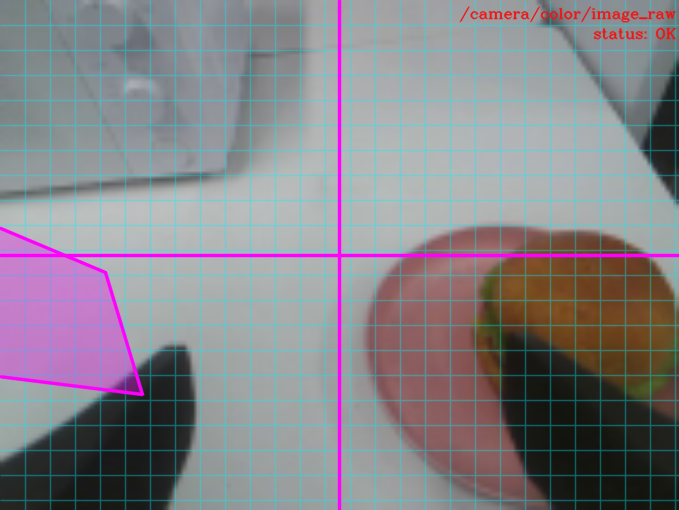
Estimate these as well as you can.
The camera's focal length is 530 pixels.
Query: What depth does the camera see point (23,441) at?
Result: roughly 38.3 centimeters
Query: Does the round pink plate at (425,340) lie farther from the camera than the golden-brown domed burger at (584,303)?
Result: yep
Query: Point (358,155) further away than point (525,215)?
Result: yep
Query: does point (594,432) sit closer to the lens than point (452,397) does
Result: yep
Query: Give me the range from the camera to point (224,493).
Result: roughly 34.8 centimeters
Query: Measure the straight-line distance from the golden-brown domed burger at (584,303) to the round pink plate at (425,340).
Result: roughly 13.5 centimeters
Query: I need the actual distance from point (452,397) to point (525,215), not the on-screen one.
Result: roughly 19.6 centimeters
